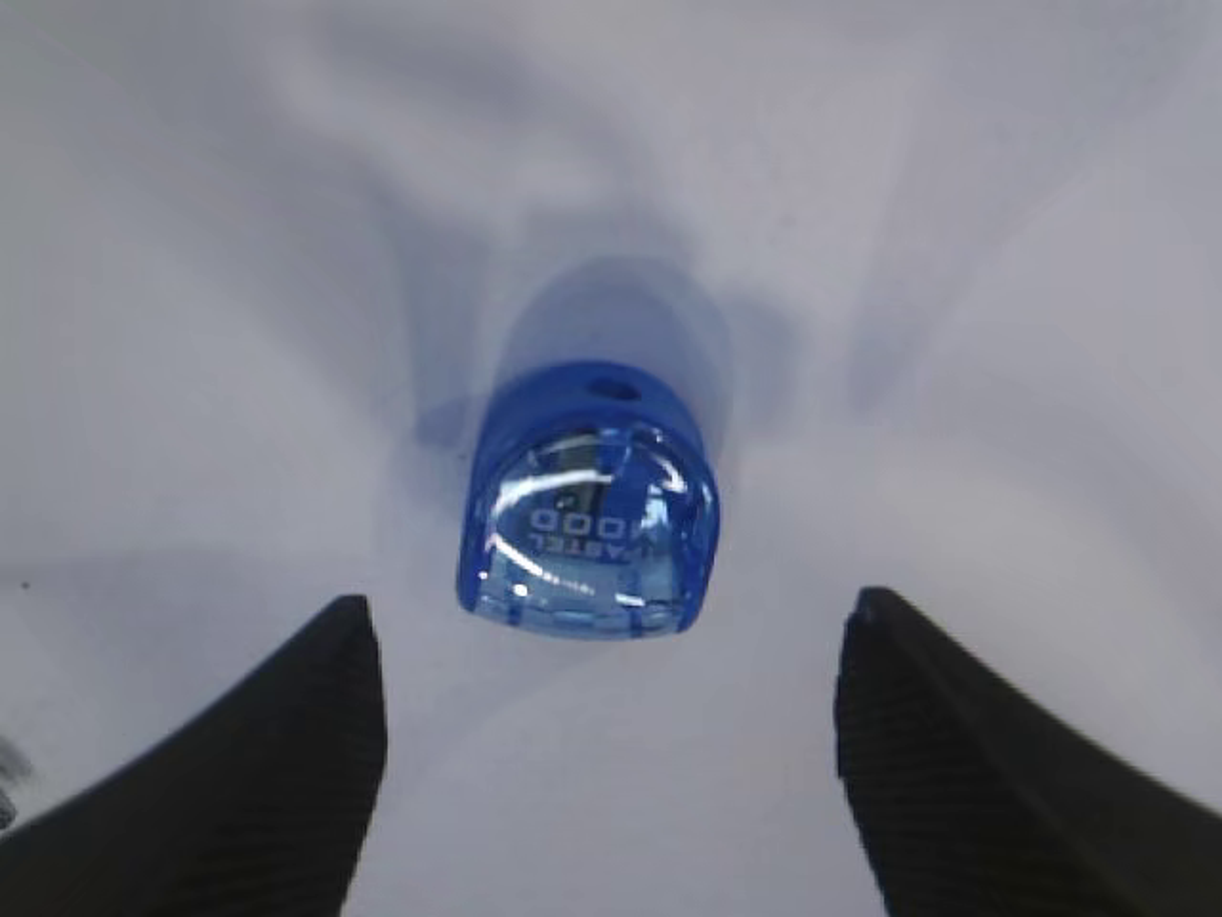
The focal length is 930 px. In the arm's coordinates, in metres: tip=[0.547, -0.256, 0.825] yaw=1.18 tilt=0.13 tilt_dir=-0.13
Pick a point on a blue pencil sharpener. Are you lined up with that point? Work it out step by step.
Blue pencil sharpener: pixel (592, 524)
Going straight down, the gripper lands at: (601, 555)
Gap right in the image ≈ -0.002 m
Gap up in the image ≈ 0.005 m
Image right, in the arm's axes = (cos(yaw), sin(yaw)) = (cos(1.18), sin(1.18)) = (0.381, 0.925)
Image up, in the arm's axes = (-sin(yaw), cos(yaw)) = (-0.925, 0.381)
Move = gap right * image right + gap up * image up = -0.002 * (0.381, 0.925) + 0.005 * (-0.925, 0.381) = (-0.005, 0.000) m
Goal = tip + move = (0.547, -0.256) + (-0.005, 0.000) = (0.542, -0.256) m
Length of the move = sqrt((-0.005)^2 + 0.000^2) = 0.005 m
Lined up (within 0.02 m)? 0.005 < 0.02, so yes
